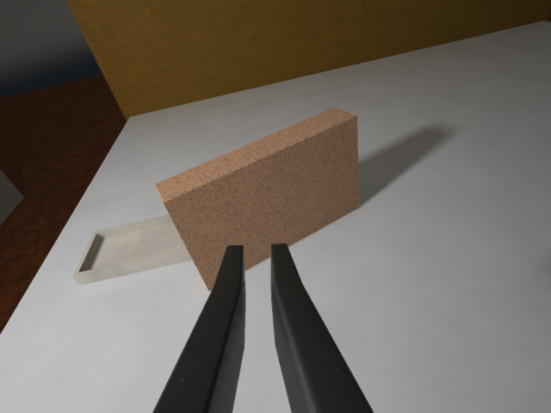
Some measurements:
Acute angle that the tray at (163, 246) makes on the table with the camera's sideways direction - 8°
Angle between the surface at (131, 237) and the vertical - 90°
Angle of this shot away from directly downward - 52°
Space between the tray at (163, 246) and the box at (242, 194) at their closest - 0.7 in
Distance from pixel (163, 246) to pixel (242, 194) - 5.9 in
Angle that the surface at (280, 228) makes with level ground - 90°
